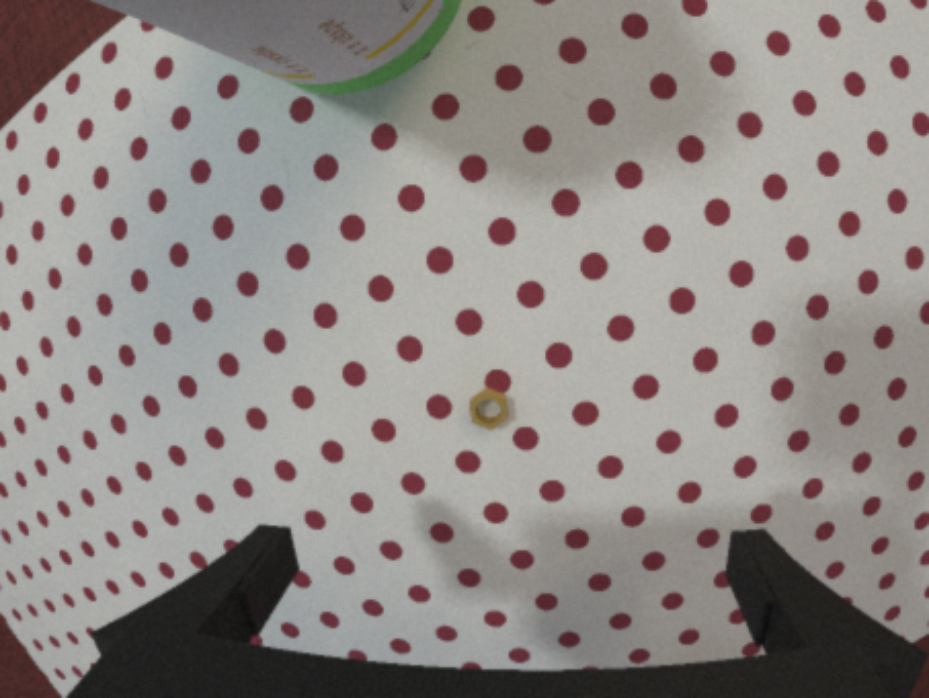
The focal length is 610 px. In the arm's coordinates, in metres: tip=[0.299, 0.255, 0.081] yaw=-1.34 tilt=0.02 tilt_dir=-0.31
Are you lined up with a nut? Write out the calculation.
Nut: pixel (489, 419)
Spot straight below the gripper: (516, 458)
Offset right in the picture ~ -0.006 m
Offset up in the picture ~ 0.012 m
Picture right, in the arm's axes = (cos(yaw), sin(yaw)) = (cos(-1.34), sin(-1.34)) = (0.229, -0.973)
Picture up, in the arm's axes = (-sin(yaw), cos(yaw)) = (0.973, 0.229)
Move = offset right * picture right + offset up * picture up = -0.006 * (0.229, -0.973) + 0.012 * (0.973, 0.229) = (0.010, 0.009) m
Goal = tip + move = (0.299, 0.255) + (0.010, 0.009) = (0.309, 0.264) m
Distance to move = sqrt(0.010**2 + 0.009**2) = 0.013 m
Lined up (within 0.02 m)? 0.013 < 0.02, so yes
